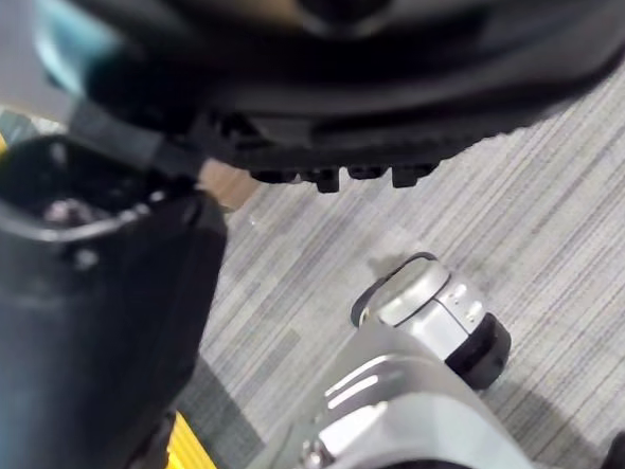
Query: Farther one, the point at (489,293) or the point at (307,421)?
Result: the point at (489,293)
Query: Length of the straight line joining the grey striped floor at (514,220) and the point at (353,417)?
Result: 0.567 m
Query: Tell me how far it is between the point at (489,293) and the point at (498,397).
Result: 0.169 m
